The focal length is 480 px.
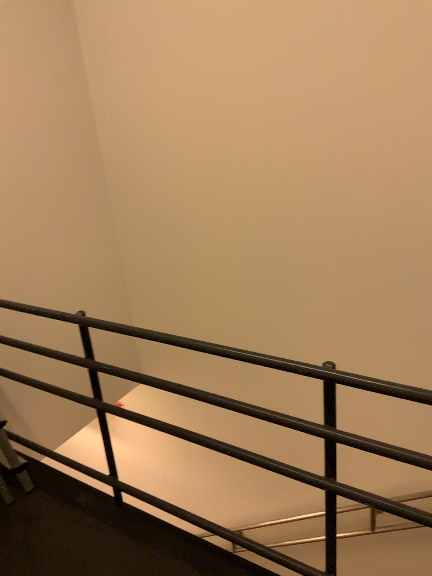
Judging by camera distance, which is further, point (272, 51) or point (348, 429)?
point (348, 429)

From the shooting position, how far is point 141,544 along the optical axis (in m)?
1.84

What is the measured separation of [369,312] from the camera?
2434 mm

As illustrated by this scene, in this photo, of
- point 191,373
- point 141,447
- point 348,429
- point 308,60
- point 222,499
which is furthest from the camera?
point 141,447

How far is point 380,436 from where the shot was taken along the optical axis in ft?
8.53

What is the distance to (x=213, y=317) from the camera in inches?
118

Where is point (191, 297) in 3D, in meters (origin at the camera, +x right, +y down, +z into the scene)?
(-0.15, 0.10, 3.05)

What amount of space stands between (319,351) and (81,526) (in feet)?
4.83

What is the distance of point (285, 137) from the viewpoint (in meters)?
2.35

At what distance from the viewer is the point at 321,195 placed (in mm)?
2359

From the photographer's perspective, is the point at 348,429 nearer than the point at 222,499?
Yes

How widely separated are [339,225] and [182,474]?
8.04 ft

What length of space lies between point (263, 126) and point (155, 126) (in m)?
0.70

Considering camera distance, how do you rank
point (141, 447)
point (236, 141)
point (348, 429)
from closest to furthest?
point (236, 141)
point (348, 429)
point (141, 447)

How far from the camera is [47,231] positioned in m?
2.78

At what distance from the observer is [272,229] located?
2576mm

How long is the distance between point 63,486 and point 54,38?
92.7 inches

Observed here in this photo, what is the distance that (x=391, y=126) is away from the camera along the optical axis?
2.07 m

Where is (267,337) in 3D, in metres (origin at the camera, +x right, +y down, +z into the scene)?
(0.31, 0.33, 2.83)

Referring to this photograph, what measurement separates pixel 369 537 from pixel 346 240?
6.65 ft

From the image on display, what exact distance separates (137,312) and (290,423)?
2.12 meters

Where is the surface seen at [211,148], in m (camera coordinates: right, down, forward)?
(-0.02, -0.73, 2.60)
